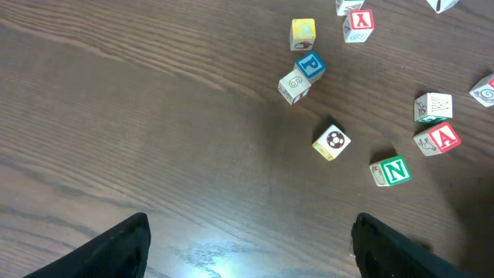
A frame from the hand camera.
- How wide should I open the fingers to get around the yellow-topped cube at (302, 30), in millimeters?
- Roughly 33mm
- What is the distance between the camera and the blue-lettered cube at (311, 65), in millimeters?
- Roughly 325mm
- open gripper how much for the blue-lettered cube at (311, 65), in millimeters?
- Roughly 35mm
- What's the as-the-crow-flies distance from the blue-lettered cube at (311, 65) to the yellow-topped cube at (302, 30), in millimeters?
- Roughly 52mm
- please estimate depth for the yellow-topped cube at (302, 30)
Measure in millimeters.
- Roughly 336mm
